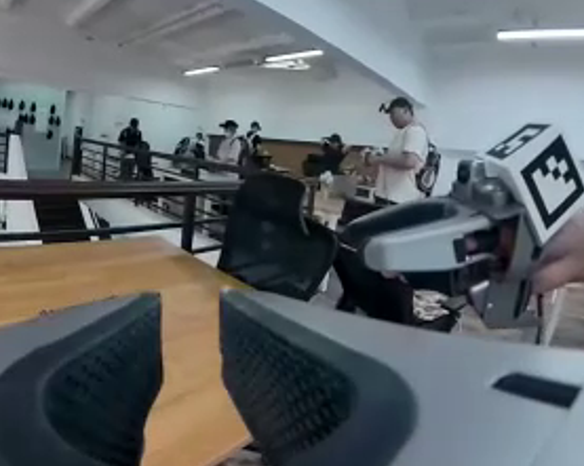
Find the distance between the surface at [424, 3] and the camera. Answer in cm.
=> 390.0 cm
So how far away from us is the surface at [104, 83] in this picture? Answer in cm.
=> 464.6 cm
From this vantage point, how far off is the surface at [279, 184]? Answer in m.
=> 1.153 m
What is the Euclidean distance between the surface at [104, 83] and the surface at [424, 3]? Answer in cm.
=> 558.7 cm
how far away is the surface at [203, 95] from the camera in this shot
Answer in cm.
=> 572.1 cm
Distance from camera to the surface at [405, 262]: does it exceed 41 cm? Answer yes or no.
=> no
